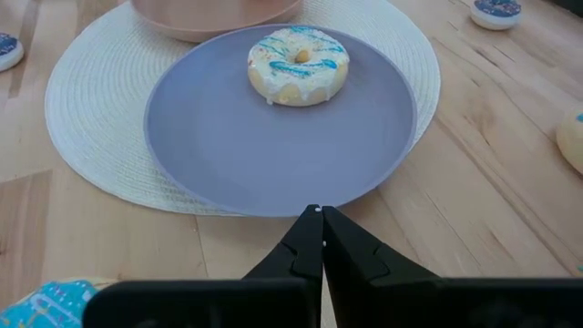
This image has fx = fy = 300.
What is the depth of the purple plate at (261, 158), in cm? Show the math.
Actual size ≈ 18.7 cm
Edges: (145, 120), (415, 120)
Size in the image = 415 - 145 = 270 px
Distance = focal length × actual size / size in the image = 300 × 18.7 / 270 = 20.8 cm
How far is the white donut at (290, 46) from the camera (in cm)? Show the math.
Actual size ≈ 7.7 cm
Edges: (248, 66), (347, 66)
Size in the image = 347 - 248 = 99 px
Distance = focal length × actual size / size in the image = 300 × 7.7 / 99 = 23.3 cm
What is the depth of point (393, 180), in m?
0.206
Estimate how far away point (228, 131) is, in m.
0.225
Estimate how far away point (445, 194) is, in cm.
19.9
